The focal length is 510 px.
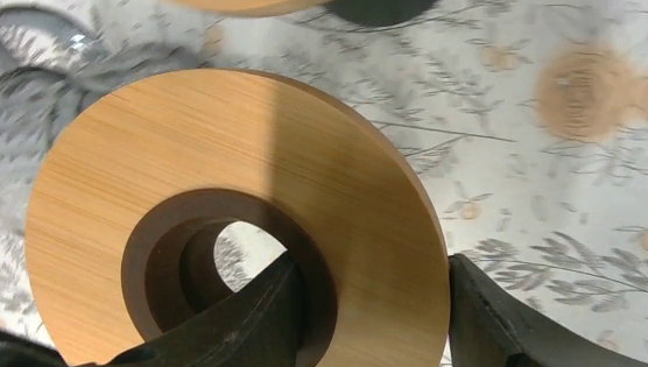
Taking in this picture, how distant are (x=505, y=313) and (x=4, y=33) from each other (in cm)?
36.2

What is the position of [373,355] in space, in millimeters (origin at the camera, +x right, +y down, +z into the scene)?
(14, 47, 134)

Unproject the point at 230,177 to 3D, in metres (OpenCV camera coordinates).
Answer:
(-0.023, -0.001, 0.130)

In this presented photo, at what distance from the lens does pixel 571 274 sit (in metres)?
0.238

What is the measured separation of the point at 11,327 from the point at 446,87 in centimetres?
35.2

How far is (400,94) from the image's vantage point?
0.257 meters

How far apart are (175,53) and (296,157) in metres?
0.202

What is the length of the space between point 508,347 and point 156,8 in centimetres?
28.4

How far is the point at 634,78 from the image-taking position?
0.217 metres

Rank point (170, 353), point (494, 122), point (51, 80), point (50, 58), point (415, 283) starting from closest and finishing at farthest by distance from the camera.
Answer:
point (170, 353), point (415, 283), point (51, 80), point (494, 122), point (50, 58)

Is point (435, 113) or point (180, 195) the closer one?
point (180, 195)

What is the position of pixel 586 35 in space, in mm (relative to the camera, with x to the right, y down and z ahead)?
(121, -68, 222)

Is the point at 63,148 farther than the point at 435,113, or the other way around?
the point at 435,113

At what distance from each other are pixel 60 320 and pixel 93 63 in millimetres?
210

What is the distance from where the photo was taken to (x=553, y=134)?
23.3 cm

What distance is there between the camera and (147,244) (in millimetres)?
140

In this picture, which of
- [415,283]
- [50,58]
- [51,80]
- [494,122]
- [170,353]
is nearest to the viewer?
[170,353]

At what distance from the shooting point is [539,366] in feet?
0.203

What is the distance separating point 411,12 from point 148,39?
0.155 meters

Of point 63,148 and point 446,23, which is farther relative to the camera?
point 446,23

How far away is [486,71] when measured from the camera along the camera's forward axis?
0.787ft

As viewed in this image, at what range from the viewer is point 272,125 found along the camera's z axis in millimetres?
124

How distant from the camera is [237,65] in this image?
28.7 centimetres
